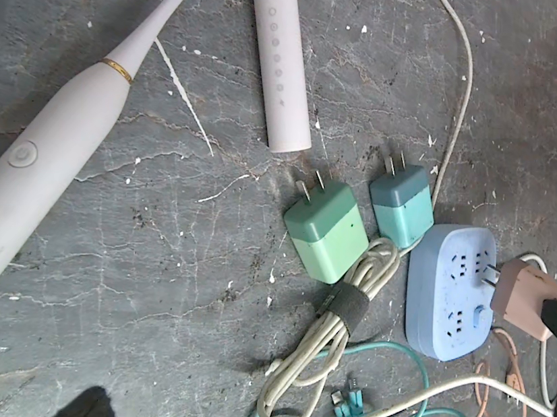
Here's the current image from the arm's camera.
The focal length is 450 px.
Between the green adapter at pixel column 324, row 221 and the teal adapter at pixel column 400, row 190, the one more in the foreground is the green adapter.
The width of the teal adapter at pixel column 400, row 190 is 43 millimetres.
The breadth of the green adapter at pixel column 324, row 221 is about 45 millimetres.
